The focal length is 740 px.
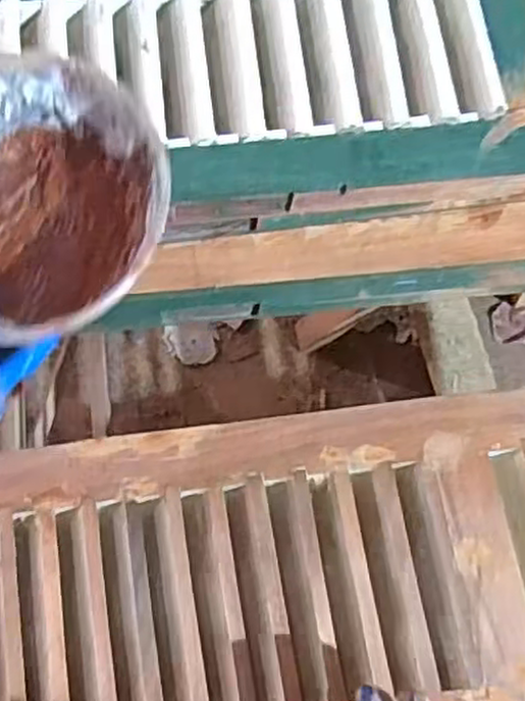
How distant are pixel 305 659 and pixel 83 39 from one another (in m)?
0.595

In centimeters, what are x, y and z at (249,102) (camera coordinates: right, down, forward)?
(-1.7, -21.6, 69.1)

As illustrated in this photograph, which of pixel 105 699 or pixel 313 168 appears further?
pixel 313 168

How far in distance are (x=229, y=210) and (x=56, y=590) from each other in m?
0.379

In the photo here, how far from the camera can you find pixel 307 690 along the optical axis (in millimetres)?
637

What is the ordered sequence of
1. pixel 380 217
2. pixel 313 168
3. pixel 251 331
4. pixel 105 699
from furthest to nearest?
pixel 251 331, pixel 380 217, pixel 313 168, pixel 105 699

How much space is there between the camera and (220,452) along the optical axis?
27.88 inches

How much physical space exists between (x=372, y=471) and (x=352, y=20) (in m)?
0.417

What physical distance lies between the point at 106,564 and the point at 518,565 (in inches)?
14.93

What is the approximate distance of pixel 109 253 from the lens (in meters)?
0.565

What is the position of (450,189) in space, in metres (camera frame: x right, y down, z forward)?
(0.159, -0.137, 0.709)

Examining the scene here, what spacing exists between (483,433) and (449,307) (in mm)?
731

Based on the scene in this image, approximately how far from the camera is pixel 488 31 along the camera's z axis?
0.757 metres

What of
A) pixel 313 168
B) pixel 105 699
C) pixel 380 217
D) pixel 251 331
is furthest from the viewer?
pixel 251 331

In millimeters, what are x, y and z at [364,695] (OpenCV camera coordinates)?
(78, 273, 574)

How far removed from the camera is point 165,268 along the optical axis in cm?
69.8

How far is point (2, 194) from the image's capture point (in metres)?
0.589

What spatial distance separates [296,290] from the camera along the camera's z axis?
77.1cm

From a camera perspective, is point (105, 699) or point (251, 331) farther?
point (251, 331)

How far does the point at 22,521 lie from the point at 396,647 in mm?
359

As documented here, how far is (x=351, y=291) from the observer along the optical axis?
790mm

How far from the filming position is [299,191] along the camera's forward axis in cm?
68.2
